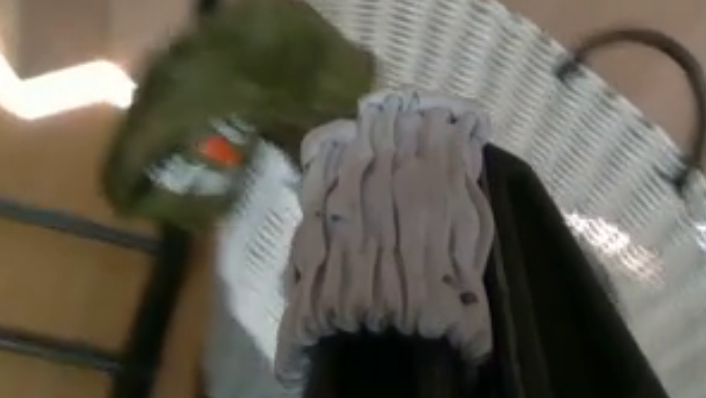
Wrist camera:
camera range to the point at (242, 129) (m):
0.438
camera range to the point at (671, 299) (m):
0.579
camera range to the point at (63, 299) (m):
0.821
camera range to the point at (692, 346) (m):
0.550
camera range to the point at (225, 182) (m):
0.461
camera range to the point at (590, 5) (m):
0.861
